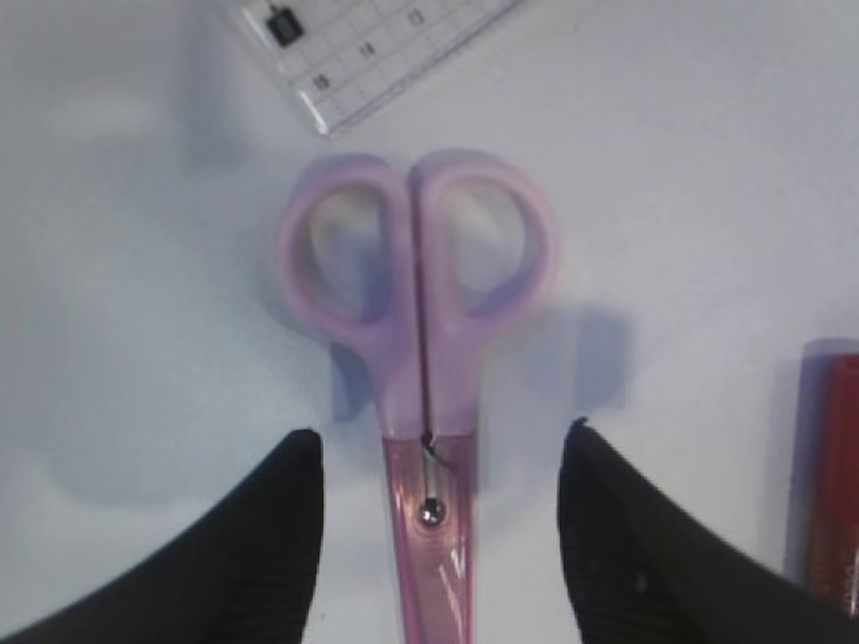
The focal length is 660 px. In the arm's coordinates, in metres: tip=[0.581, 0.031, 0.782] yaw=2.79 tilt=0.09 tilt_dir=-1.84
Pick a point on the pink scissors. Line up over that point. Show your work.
Pink scissors: at (418, 310)
Going straight down, the gripper lands at: (441, 440)
Gap right in the picture ≈ -0.004 m
Gap up in the picture ≈ 0.026 m
Picture right, in the arm's axes = (cos(yaw), sin(yaw)) = (cos(2.79), sin(2.79)) = (-0.939, 0.344)
Picture up, in the arm's axes = (-sin(yaw), cos(yaw)) = (-0.344, -0.939)
Move = gap right · picture right + gap up · picture up = -0.004 · (-0.939, 0.344) + 0.026 · (-0.344, -0.939) = (-0.005, -0.026) m
New position = tip + move = (0.581, 0.031) + (-0.005, -0.026) = (0.576, 0.005) m
Length of the move = √((-0.005)² + (-0.026)²) = 0.026 m
Already lined up (within 0.02 m)? 0.026 ≥ 0.02, so no
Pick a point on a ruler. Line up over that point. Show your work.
Ruler: at (369, 46)
Going straight down, the gripper lands at: (441, 440)
Gap right in the picture ≈ -0.013 m
Gap up in the picture ≈ 0.074 m
Picture right, in the arm's axes = (cos(yaw), sin(yaw)) = (cos(2.79), sin(2.79)) = (-0.939, 0.344)
Picture up, in the arm's axes = (-sin(yaw), cos(yaw)) = (-0.344, -0.939)
Move = gap right · picture right + gap up · picture up = -0.013 · (-0.939, 0.344) + 0.074 · (-0.344, -0.939) = (-0.013, -0.074) m
New position = tip + move = (0.581, 0.031) + (-0.013, -0.074) = (0.568, -0.043) m
Length of the move = √((-0.013)² + (-0.074)²) = 0.075 m
Already lined up (within 0.02 m)? 0.075 ≥ 0.02, so no
